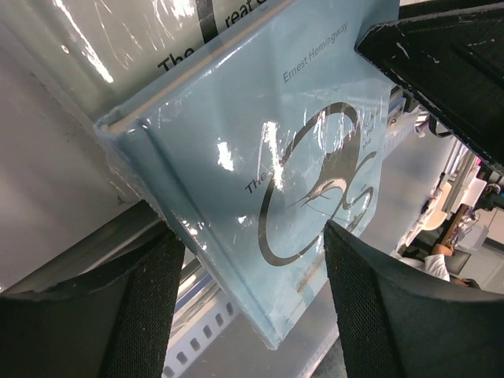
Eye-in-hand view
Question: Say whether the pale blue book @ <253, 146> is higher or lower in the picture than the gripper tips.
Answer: The pale blue book @ <253, 146> is higher in the picture.

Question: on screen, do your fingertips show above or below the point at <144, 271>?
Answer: In the picture, the fingertips are above the point at <144, 271>.

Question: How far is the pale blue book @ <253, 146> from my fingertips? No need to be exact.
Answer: 2 inches away.

